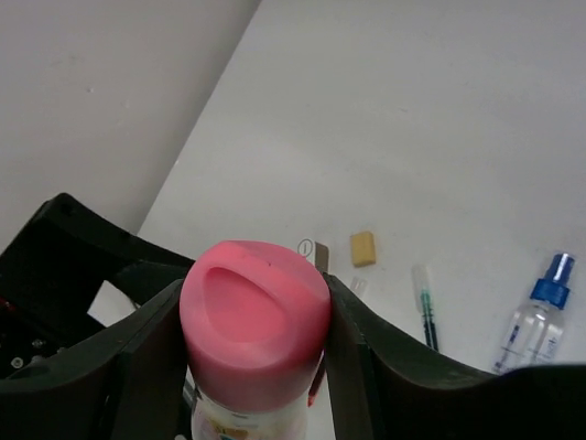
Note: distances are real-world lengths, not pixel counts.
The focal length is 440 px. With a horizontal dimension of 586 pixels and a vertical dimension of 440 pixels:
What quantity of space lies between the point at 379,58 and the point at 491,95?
0.16m

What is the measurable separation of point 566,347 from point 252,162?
0.44 m

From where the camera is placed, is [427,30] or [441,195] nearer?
[441,195]

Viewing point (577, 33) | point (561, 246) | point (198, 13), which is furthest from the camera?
point (198, 13)

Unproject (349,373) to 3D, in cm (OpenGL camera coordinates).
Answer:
(1.2, -3.3, -9.3)

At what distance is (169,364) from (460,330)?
31.7cm

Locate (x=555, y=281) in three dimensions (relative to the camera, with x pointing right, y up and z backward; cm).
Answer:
(18.8, -4.4, -31.7)

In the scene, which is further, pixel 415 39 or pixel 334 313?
pixel 415 39

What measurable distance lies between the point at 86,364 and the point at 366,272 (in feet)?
1.27

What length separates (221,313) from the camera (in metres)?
0.11

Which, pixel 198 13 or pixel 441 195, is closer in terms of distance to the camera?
pixel 441 195

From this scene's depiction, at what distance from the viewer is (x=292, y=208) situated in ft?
1.79

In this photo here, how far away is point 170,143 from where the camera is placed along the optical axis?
0.79 meters

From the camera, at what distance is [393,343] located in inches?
3.46

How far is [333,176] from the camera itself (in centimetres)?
51.8

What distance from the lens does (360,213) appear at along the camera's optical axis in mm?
474

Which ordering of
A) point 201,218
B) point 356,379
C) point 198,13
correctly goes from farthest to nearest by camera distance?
1. point 198,13
2. point 201,218
3. point 356,379

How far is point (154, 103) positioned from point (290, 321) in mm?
720

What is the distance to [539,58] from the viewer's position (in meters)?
0.40

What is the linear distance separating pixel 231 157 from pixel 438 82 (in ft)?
1.05

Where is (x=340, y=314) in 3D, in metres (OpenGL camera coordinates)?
(0.012, -0.023, -0.108)

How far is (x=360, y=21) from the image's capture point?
577 mm

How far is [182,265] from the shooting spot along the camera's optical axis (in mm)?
224
